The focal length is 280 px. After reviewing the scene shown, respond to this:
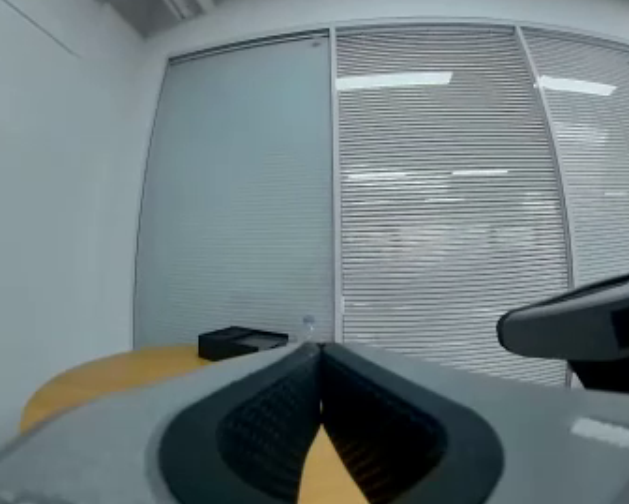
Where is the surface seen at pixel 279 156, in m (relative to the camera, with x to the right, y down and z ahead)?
(-0.176, -0.477, 1.351)

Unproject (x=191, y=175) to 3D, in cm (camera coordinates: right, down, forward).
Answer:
(-67.4, -40.6, 142.7)

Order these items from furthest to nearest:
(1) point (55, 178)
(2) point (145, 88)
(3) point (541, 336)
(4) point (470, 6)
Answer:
(2) point (145, 88), (4) point (470, 6), (1) point (55, 178), (3) point (541, 336)

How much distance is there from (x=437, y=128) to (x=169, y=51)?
1824 millimetres

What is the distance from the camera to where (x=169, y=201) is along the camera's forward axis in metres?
1.439

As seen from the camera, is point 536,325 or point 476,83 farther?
point 476,83

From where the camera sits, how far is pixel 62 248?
115.0cm

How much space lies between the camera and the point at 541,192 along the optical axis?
3.689 ft

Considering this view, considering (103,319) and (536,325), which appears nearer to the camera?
(536,325)

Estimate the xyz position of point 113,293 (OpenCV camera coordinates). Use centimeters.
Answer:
(-111.1, 26.0, 139.2)

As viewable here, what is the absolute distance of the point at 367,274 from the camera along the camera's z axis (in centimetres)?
125.2

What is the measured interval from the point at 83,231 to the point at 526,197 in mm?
2269

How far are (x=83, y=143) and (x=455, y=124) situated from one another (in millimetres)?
2001

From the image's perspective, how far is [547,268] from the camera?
3.637ft

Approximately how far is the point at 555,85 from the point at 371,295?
1.550 m

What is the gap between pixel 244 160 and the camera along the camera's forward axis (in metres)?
1.381

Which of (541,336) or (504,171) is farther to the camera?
(504,171)

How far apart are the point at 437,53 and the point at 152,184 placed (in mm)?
1789

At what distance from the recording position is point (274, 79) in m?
1.389

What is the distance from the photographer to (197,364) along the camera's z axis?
2.952 ft

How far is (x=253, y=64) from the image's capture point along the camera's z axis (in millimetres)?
1420

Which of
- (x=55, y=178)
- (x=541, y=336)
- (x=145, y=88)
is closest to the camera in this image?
(x=541, y=336)

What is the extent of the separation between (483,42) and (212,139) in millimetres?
1675
